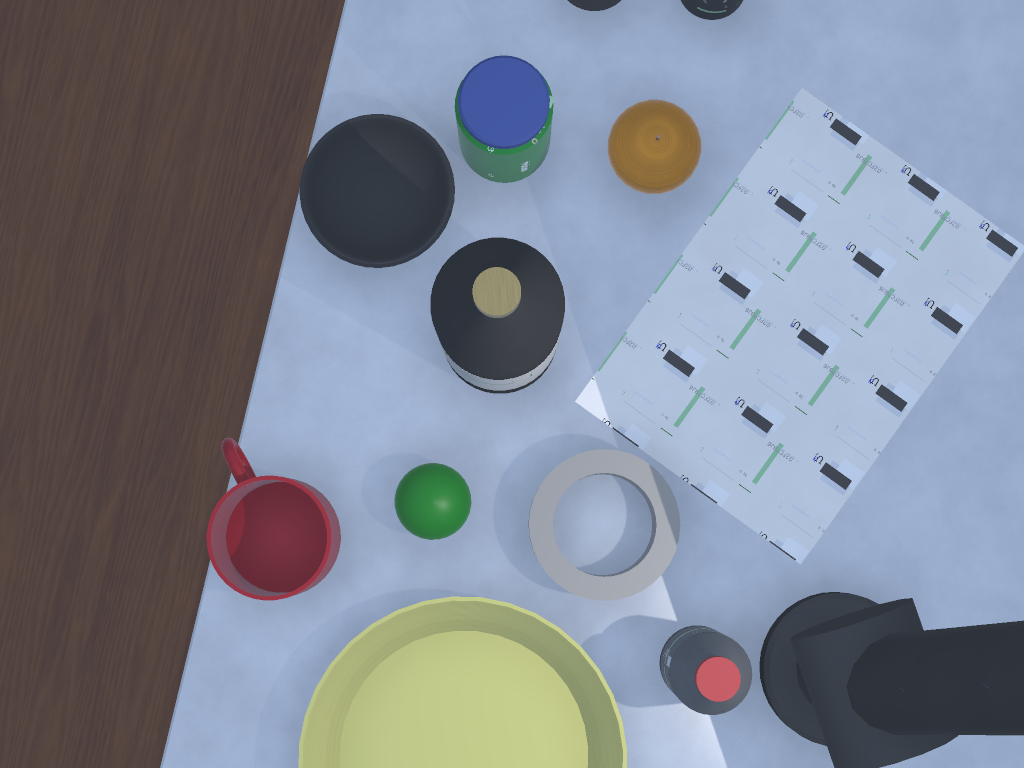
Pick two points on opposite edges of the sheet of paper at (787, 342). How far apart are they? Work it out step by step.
Physical size ≈ 29.7 cm
Opposite edges: (688, 482), (913, 167)
Size in the image = √((913 - 688)² + (482 - 167)²) = 387 px
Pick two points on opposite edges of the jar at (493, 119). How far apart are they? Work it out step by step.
Physical size ≈ 6.6 cm
Opposite edges: (456, 119), (551, 119)
Size in the image = 551 - 456 = 95 px
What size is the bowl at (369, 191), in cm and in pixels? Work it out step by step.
Physical size ≈ 11.5 cm
Opposite edges: (300, 191), (454, 191)
Size in the image = 454 - 300 = 154 px
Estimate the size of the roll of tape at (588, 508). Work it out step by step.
Physical size ≈ 11.0 cm
Opposite edges: (551, 471), (657, 577)
Size in the image = √((657 - 551)² + (577 - 471)²) = 150 px
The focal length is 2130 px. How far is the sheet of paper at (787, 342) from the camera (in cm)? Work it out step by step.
Depth = focal length · physical size / size in the image = 2130 · 29.7 / 387 = 163.5 cm
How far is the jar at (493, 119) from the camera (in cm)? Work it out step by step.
Depth = focal length · physical size / size in the image = 2130 · 6.6 / 95 = 148.0 cm
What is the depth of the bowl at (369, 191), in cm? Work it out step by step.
Depth = focal length · physical size / size in the image = 2130 · 11.5 / 154 = 159.1 cm
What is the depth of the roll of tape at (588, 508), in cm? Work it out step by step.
Depth = focal length · physical size / size in the image = 2130 · 11.0 / 150 = 156.2 cm
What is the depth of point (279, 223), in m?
2.49
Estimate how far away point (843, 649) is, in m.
1.39
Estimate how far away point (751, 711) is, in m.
1.60
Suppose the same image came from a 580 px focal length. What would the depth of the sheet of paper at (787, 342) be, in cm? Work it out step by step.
Depth = focal length · physical size / size in the image = 580 · 29.7 / 387 = 44.5 cm
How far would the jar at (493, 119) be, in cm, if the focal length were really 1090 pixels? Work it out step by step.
Depth = focal length · physical size / size in the image = 1090 · 6.6 / 95 = 75.7 cm
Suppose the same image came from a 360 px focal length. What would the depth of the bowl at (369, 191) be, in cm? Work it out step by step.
Depth = focal length · physical size / size in the image = 360 · 11.5 / 154 = 26.9 cm
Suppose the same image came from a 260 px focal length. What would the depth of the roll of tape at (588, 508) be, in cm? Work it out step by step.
Depth = focal length · physical size / size in the image = 260 · 11.0 / 150 = 19.1 cm
